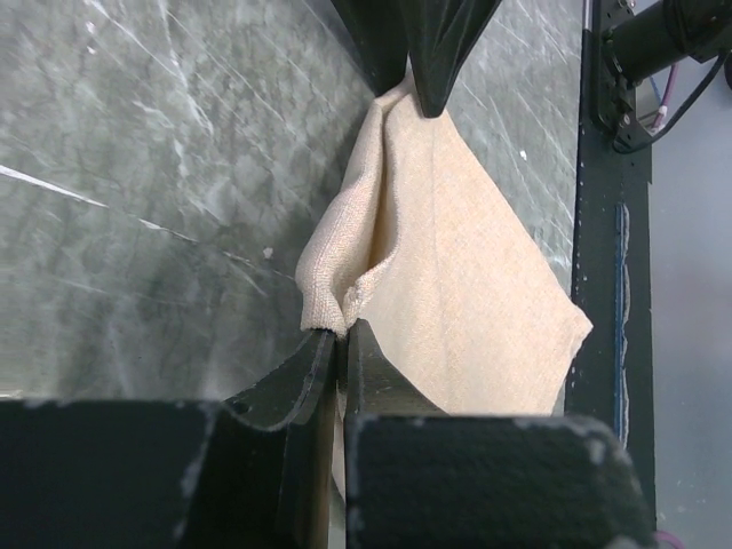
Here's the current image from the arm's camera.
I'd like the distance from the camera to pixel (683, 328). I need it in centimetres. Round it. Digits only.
47
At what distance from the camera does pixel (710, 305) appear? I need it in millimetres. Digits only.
516
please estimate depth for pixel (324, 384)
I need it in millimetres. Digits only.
93
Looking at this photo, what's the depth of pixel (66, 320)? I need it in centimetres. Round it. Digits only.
18
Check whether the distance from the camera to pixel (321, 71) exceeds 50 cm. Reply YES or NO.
NO
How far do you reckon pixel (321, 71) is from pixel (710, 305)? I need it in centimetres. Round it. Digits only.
52
